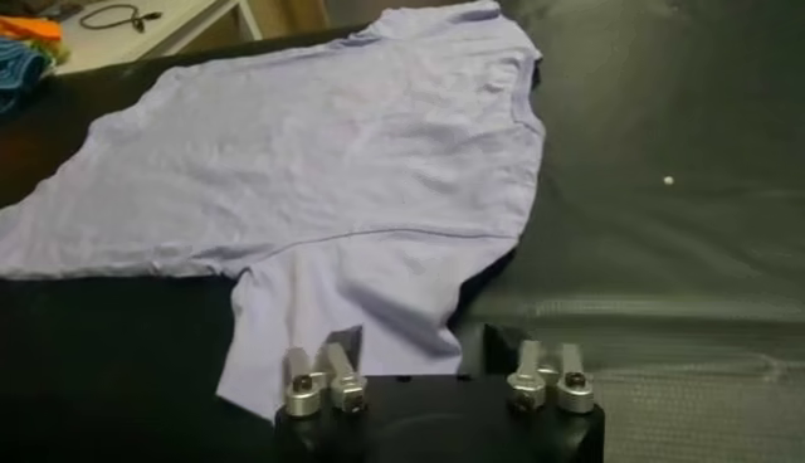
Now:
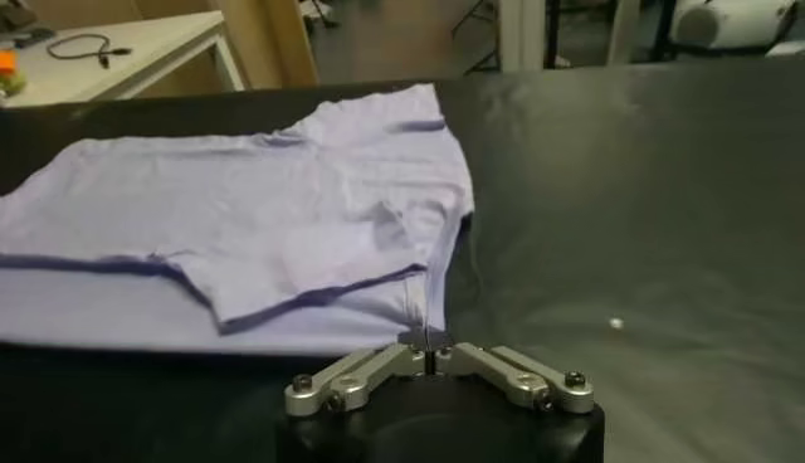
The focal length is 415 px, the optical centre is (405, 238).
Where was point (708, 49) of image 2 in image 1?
out of view
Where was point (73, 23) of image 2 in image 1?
[92, 0]
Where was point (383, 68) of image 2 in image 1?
hidden
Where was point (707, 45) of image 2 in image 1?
out of view
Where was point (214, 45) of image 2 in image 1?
[237, 5]
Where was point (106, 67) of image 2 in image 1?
[142, 31]
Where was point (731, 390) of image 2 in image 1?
[775, 225]
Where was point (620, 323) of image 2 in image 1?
[672, 180]
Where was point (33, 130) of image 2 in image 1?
[90, 90]
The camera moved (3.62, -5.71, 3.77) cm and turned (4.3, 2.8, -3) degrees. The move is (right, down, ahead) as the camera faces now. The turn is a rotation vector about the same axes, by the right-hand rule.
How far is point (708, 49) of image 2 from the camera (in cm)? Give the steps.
Same point in image 1: out of view, so can't triangulate
Depth by eye ≈ 220.7 cm
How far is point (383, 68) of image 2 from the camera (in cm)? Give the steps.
Same point in image 1: hidden, so can't triangulate
Depth by eye ≈ 297.0 cm
